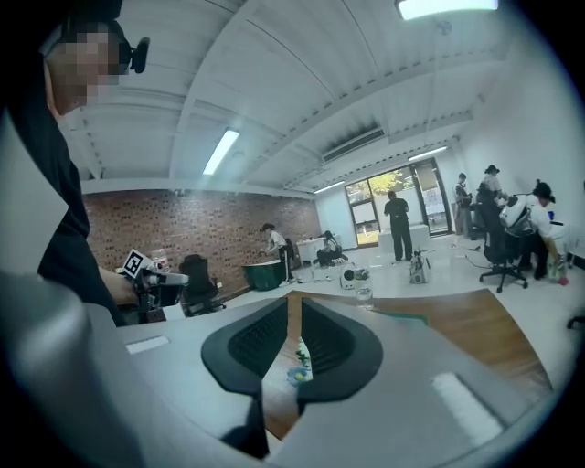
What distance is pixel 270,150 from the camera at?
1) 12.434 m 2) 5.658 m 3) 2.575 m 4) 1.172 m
3)
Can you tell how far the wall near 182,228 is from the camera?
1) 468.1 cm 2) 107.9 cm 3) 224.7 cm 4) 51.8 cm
3)
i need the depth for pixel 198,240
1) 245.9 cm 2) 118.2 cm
1)
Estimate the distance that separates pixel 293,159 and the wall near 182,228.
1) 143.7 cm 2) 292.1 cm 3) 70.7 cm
2)
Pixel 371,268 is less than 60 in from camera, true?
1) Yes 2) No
2)
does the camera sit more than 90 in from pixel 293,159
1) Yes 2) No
1)
